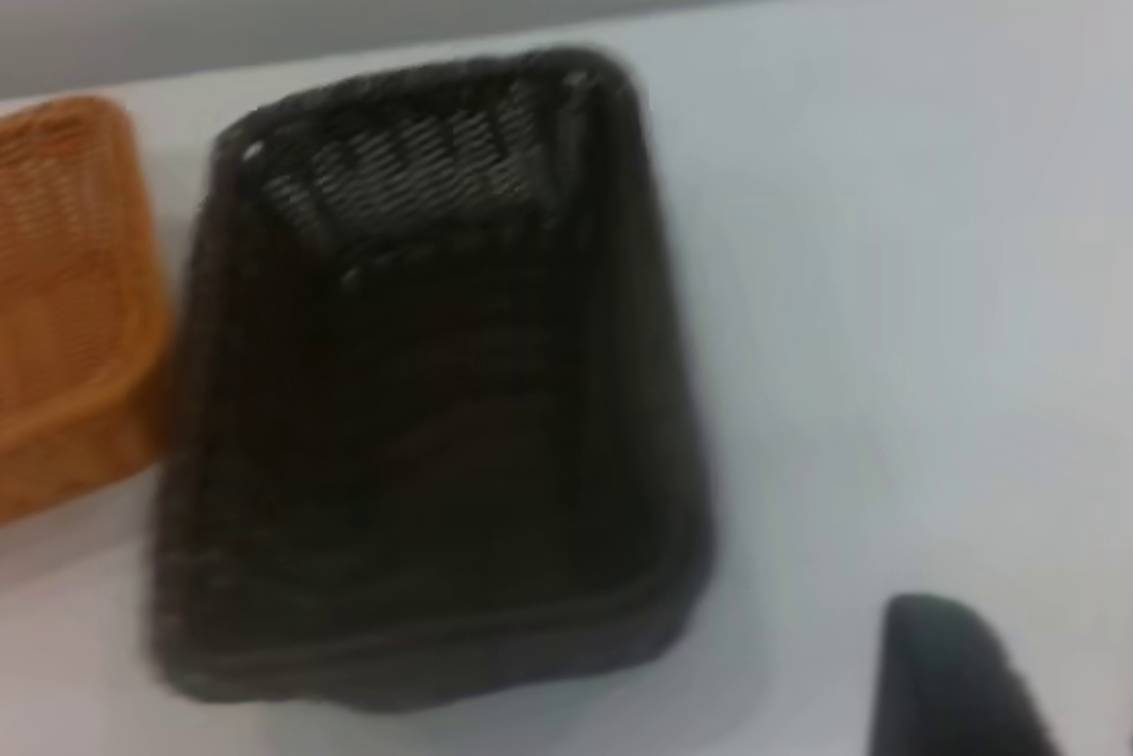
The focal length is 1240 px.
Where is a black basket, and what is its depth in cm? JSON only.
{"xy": [423, 379], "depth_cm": 56.5}
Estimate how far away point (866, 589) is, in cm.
48.6
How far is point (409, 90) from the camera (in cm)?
55.8
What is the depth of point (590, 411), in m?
0.540
